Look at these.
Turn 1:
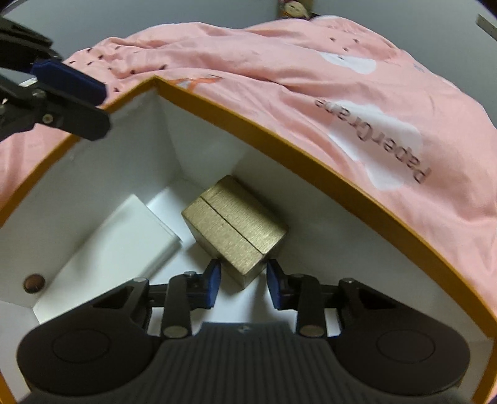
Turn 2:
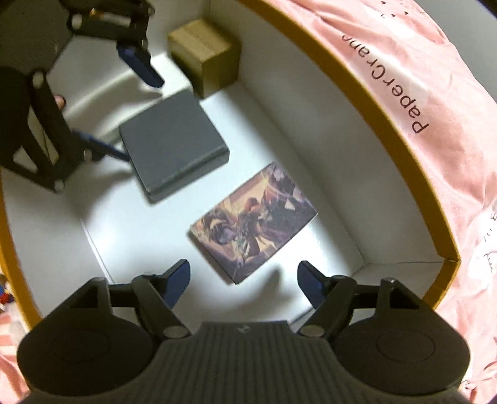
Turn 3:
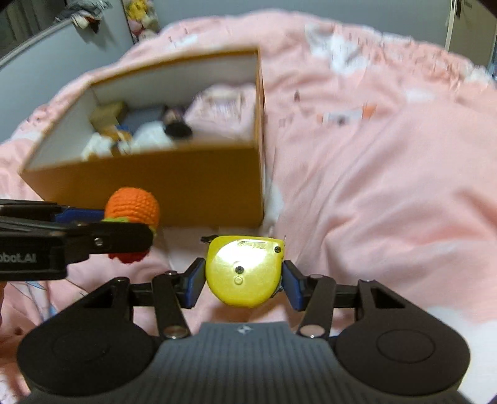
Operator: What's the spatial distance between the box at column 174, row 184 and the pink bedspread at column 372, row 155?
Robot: About 17.1 centimeters.
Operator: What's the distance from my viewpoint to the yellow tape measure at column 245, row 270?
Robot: 12.2 centimeters, roughly.
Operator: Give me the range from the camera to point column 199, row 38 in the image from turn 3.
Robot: About 50.9 centimeters from the camera.
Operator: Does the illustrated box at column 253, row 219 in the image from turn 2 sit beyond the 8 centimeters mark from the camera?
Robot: Yep
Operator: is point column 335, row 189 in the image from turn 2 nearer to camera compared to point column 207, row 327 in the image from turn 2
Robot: Nope
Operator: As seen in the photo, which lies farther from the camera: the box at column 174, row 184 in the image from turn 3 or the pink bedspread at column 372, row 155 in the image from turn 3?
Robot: The box lies farther out.
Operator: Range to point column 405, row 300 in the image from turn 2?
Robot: 6.5 centimeters or so.
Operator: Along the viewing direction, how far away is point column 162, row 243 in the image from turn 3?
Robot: Looks like 25.1 centimeters.
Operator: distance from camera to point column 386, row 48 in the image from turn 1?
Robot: Maybe 44.6 centimeters.
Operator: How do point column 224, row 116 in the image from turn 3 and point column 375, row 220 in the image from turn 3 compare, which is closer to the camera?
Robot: It's point column 375, row 220 in the image from turn 3.
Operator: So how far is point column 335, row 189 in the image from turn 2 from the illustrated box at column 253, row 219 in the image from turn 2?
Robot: Estimated: 7.6 centimeters.
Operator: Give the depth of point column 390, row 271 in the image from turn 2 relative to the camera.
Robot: Estimated at 15.1 centimeters.
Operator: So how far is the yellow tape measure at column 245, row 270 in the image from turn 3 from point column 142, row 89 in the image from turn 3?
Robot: 35.1 centimeters
